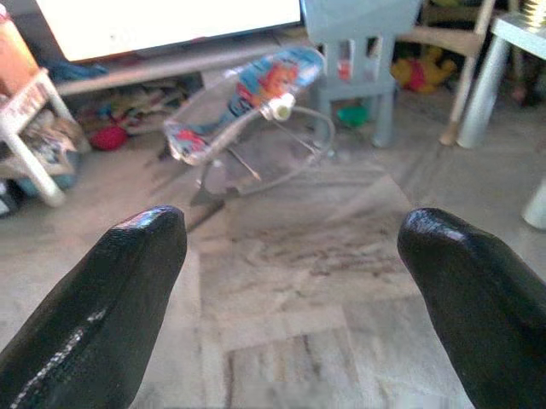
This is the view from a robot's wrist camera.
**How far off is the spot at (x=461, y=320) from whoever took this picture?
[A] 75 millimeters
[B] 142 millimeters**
[A]

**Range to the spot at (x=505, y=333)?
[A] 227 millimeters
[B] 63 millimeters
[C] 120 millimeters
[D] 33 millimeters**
[B]

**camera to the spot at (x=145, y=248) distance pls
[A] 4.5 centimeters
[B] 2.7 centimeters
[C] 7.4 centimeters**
[C]

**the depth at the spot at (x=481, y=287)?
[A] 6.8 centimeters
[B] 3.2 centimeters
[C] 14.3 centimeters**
[A]

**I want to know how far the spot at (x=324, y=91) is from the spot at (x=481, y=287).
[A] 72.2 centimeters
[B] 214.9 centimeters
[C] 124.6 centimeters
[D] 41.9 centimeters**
[C]

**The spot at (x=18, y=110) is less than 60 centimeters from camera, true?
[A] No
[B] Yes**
[A]

